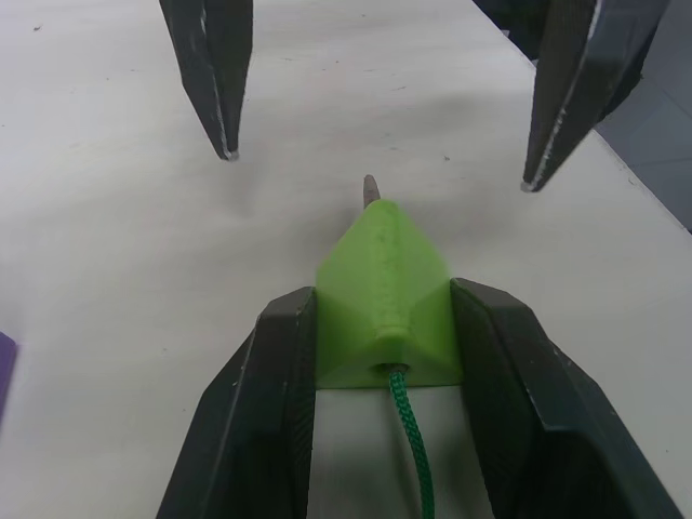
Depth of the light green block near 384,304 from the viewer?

Approximately 7.7cm

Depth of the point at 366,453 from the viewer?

Approximately 8.5cm

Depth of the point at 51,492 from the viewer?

Approximately 8.1cm

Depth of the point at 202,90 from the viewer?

Approximately 9.2cm

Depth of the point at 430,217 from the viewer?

Approximately 11.7cm

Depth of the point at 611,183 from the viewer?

Approximately 12.3cm

